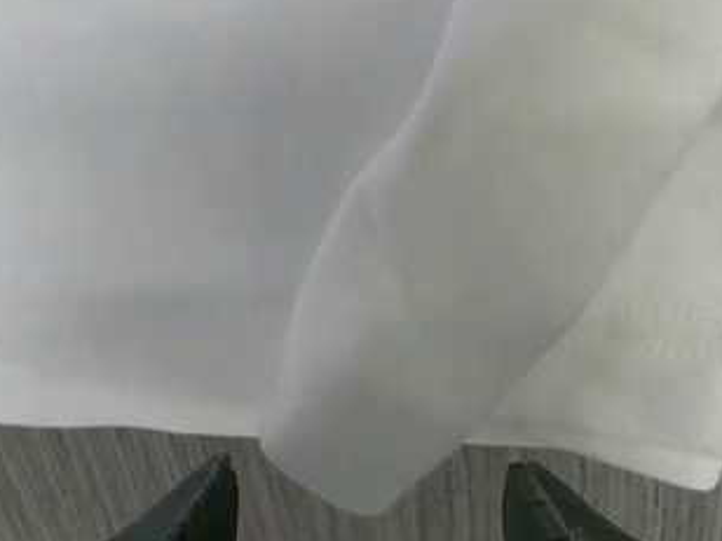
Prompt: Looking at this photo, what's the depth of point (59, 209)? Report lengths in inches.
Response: 6.2

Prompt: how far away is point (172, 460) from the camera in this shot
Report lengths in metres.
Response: 0.181

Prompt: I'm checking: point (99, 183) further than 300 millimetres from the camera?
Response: Nope.

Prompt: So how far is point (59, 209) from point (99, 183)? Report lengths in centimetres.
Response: 1.0

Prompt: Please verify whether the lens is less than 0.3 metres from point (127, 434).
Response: Yep.

